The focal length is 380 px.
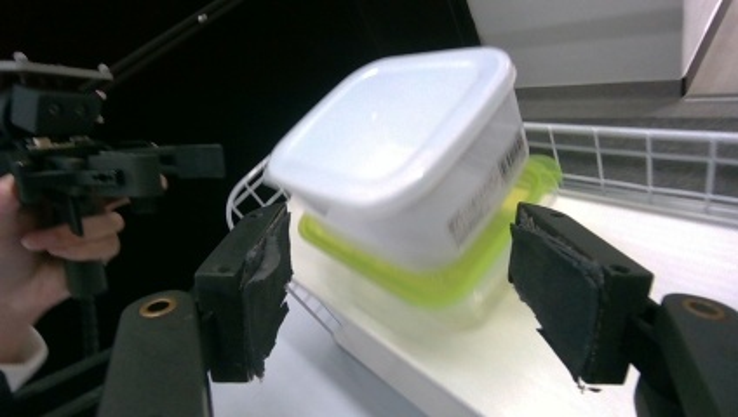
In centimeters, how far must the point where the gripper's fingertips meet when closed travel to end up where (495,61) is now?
12.0

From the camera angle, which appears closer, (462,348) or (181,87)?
(462,348)

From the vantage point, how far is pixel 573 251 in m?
0.076

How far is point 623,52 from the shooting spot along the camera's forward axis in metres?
1.378

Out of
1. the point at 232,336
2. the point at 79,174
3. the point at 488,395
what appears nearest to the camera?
the point at 232,336

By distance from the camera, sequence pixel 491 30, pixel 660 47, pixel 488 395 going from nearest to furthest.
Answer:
1. pixel 488 395
2. pixel 660 47
3. pixel 491 30

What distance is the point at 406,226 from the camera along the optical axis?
0.574ft

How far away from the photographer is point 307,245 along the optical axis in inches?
13.46

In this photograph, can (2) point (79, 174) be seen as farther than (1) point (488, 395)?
Yes

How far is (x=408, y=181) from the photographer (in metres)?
0.157

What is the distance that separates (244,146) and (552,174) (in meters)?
1.135

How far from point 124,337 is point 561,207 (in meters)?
0.250

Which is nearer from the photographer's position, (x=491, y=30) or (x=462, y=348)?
(x=462, y=348)

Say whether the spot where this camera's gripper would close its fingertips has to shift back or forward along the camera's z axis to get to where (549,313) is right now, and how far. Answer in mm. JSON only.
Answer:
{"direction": "back", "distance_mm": 30}

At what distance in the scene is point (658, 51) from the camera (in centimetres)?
130.6

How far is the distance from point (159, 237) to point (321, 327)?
2.501 ft

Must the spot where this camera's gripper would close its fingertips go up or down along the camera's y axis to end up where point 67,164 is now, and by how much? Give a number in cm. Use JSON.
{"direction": "up", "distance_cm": 3.4}

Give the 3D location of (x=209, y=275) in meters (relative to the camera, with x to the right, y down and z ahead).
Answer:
(-0.029, 0.012, 0.069)

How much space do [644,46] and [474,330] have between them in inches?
61.87

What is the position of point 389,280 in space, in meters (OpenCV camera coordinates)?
(0.011, 0.039, 0.205)

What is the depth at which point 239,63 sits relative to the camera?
112.8 cm

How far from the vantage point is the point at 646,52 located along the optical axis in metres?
1.334

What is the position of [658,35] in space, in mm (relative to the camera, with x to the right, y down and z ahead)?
(979, -583, 1266)

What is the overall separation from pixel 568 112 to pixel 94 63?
5.432ft

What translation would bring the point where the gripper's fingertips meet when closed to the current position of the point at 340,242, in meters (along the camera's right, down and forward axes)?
(-0.027, 0.016, 0.134)

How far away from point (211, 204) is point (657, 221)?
1.113 m

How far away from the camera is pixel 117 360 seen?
0.054m
